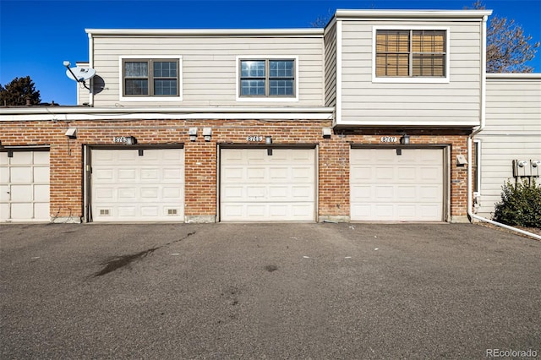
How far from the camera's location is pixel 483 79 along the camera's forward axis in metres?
7.58

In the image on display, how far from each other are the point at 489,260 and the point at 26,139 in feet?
37.0

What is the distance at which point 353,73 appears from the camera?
7.64 m

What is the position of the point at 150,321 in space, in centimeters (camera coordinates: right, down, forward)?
(-120, 142, 284)

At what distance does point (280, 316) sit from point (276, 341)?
0.43 m

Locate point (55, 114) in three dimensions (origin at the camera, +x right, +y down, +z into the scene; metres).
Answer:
(-6.04, -1.84, 7.97)

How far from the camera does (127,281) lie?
12.6ft

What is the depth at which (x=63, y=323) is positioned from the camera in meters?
2.80

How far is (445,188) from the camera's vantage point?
8188mm

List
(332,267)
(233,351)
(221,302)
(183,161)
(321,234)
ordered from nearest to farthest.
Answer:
(233,351) → (221,302) → (332,267) → (321,234) → (183,161)

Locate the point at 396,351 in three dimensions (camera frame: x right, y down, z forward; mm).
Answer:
(1046, 1433, 2367)

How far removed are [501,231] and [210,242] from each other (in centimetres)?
709

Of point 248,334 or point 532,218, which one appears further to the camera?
point 532,218

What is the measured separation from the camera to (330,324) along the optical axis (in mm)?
2785

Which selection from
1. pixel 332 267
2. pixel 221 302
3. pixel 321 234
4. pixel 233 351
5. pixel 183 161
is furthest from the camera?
pixel 183 161

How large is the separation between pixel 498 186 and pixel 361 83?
565 cm

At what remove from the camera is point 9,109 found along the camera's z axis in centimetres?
795

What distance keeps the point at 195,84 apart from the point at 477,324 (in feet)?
28.8

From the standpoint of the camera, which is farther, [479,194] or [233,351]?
[479,194]

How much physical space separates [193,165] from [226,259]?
3936 millimetres

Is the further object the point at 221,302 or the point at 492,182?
the point at 492,182

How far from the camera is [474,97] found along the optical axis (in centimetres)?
762

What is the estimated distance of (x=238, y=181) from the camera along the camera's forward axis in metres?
8.24
